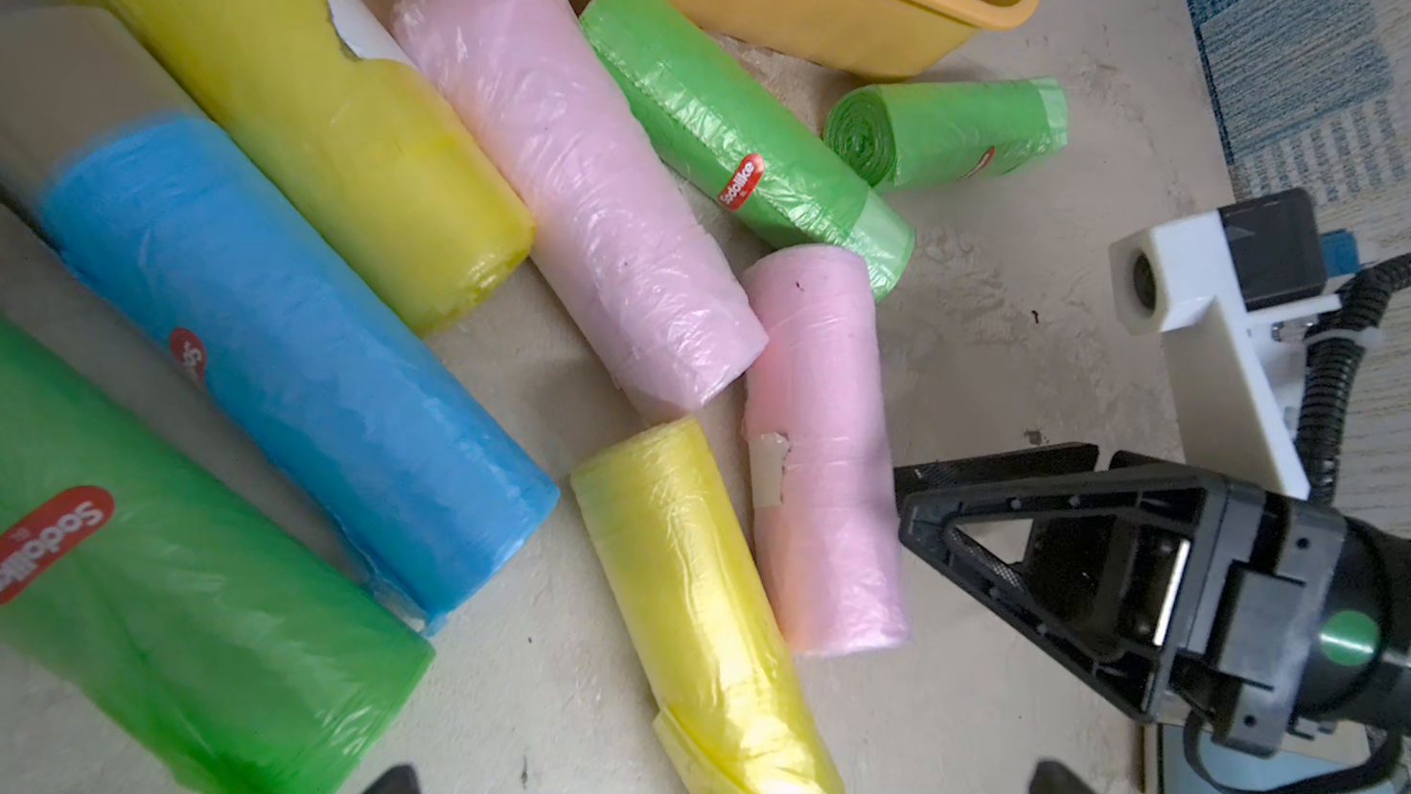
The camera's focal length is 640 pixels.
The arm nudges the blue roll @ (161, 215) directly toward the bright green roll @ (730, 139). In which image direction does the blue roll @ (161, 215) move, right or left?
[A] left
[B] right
B
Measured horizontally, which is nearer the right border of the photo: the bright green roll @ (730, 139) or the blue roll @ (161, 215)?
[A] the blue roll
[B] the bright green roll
B
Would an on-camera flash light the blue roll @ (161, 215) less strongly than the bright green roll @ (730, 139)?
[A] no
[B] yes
A
